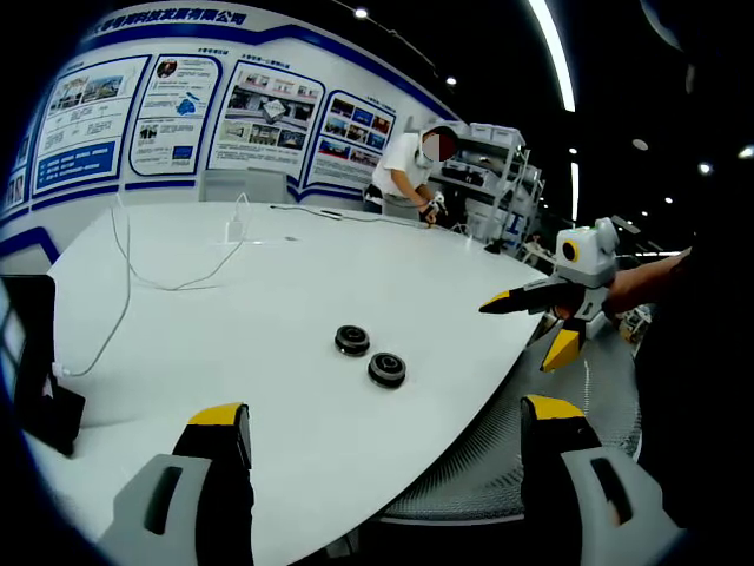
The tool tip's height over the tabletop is ten centimetres.
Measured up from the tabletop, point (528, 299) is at twelve centimetres.
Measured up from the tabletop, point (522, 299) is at twelve centimetres.
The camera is twenty centimetres above the tabletop.
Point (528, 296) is thirteen centimetres above the tabletop.
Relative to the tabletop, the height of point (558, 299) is fourteen centimetres.
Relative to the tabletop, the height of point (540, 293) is fourteen centimetres.
